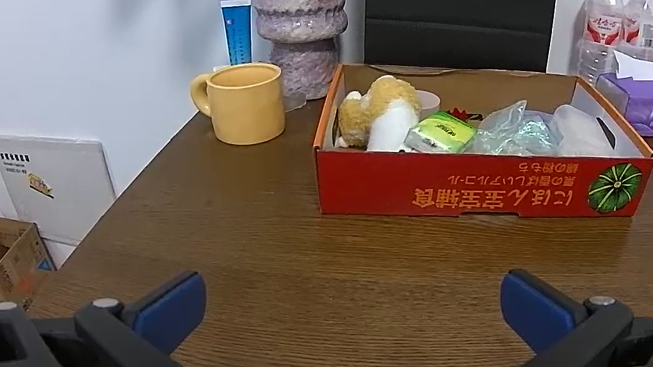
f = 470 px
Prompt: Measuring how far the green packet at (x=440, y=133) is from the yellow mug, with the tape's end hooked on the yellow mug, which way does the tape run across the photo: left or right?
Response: right

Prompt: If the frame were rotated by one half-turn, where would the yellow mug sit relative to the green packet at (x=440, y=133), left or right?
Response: right

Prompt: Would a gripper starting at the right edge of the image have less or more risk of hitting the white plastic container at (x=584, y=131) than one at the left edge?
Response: more

